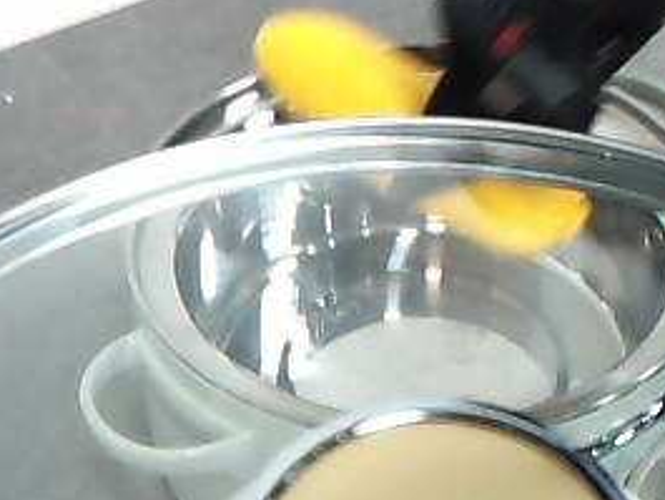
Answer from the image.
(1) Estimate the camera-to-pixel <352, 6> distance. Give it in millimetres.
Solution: 833
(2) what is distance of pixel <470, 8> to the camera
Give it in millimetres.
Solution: 392
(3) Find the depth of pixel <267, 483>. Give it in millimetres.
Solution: 111
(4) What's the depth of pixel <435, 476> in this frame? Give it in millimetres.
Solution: 109
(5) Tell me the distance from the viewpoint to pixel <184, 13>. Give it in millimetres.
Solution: 832
